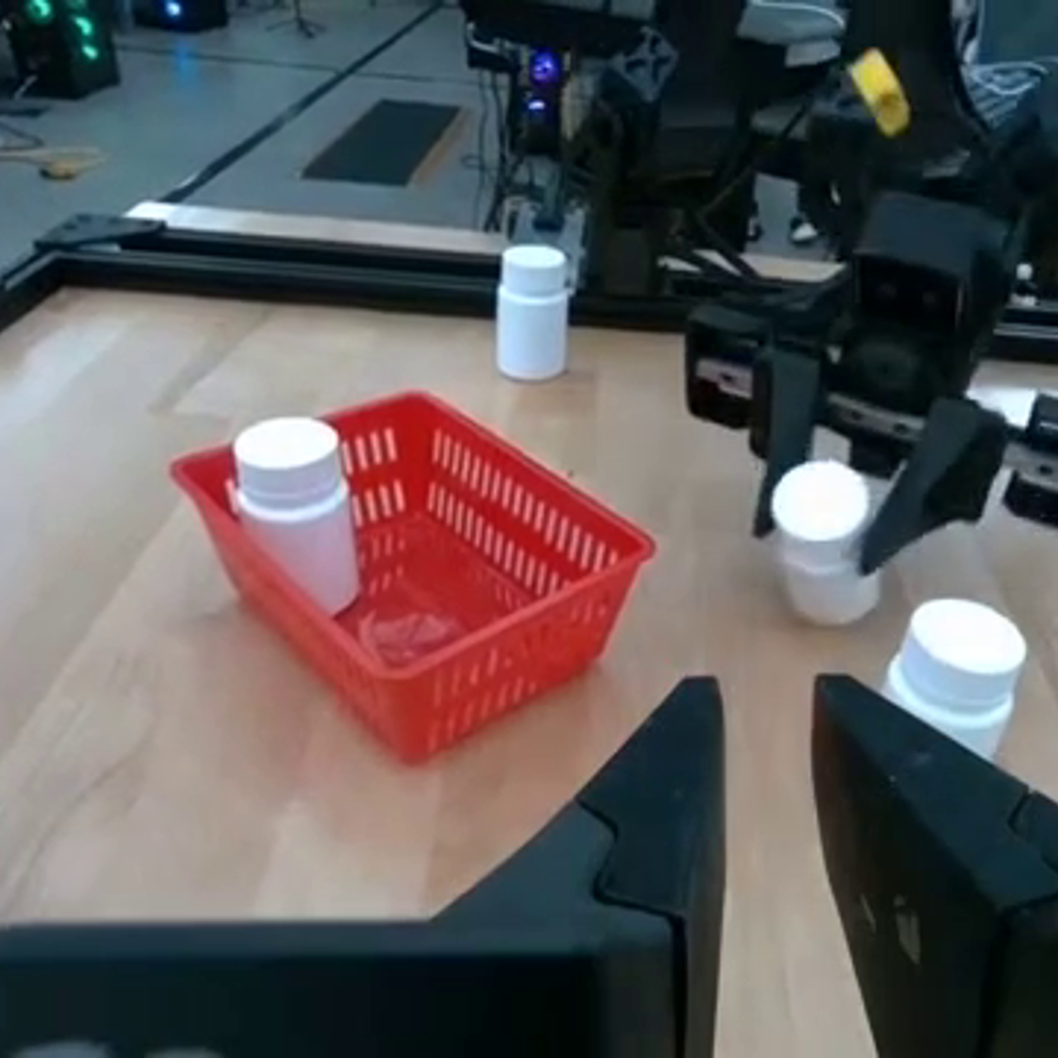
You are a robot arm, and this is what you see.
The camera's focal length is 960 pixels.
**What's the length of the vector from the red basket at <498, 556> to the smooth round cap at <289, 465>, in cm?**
9.8 cm

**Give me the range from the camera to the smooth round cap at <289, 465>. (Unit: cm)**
33.6 cm

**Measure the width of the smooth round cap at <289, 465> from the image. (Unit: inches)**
1.4 in

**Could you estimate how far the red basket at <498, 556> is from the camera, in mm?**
404 mm

